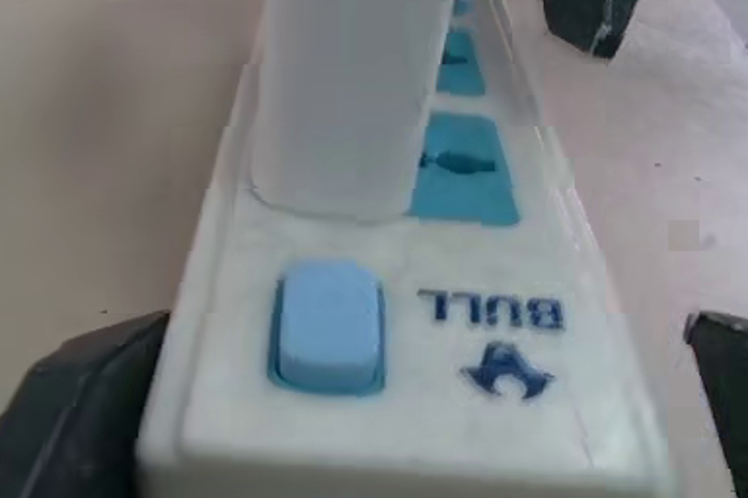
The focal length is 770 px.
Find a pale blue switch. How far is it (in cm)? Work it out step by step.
Pixel: (328, 325)
Edge pixels: (271, 327), (384, 327)
Apparent size = 384 - 271 = 113 px
Physical size ≈ 1.3 cm
Depth = focal length · physical size / apparent size = 770 · 1.3 / 113 = 8.9 cm
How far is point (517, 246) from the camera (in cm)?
10.7
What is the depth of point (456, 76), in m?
0.14
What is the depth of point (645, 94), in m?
0.23
